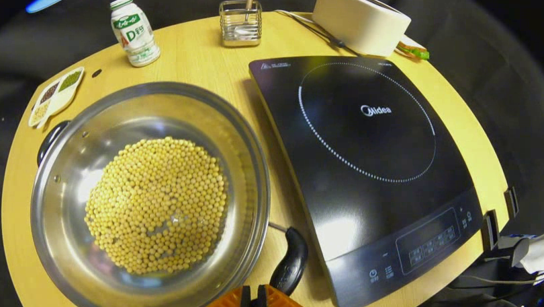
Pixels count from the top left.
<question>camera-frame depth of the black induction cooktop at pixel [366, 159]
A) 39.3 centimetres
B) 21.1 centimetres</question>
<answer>B)</answer>
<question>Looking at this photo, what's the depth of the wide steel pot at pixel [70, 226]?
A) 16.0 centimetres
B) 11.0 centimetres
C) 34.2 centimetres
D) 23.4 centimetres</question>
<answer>A)</answer>
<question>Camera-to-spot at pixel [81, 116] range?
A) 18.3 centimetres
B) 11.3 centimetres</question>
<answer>A)</answer>
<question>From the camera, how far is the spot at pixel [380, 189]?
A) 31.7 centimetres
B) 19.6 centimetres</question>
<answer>B)</answer>
